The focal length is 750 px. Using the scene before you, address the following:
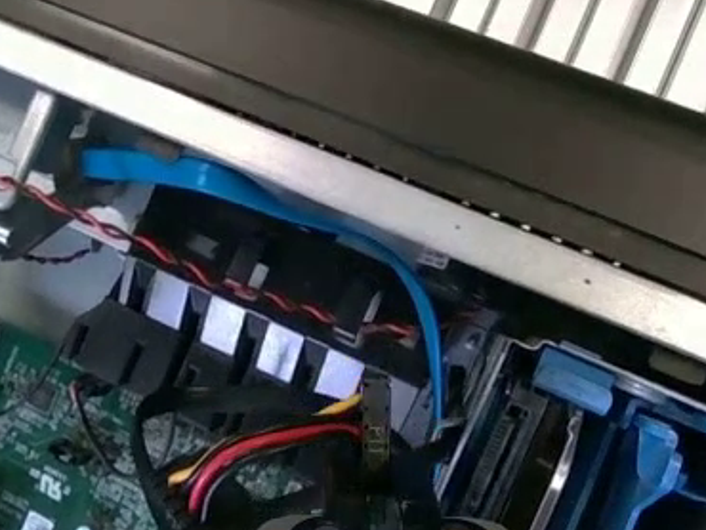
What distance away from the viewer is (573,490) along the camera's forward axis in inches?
8.07

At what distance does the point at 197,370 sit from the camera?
24.5cm

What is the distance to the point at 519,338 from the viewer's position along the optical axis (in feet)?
0.56

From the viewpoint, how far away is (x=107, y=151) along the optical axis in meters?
0.19

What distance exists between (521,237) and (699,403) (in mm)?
53

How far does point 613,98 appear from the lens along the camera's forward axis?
0.16m

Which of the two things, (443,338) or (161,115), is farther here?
(443,338)

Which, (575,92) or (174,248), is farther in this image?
(174,248)

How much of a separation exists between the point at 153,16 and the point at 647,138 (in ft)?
0.36

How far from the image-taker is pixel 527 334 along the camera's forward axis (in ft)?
0.57

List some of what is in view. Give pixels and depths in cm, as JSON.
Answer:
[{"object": "flat blue-railed metal disk", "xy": [542, 479], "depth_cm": 17.1}]

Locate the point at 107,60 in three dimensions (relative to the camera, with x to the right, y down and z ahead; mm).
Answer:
(-57, -48, 173)

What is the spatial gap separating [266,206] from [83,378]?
176 mm

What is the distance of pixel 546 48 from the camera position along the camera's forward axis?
0.34m

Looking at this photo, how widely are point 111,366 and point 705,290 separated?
7.16 inches

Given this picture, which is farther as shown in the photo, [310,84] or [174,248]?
[174,248]

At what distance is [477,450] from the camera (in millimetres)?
179

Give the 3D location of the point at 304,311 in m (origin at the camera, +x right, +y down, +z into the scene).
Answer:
(-0.014, 0.014, 0.219)
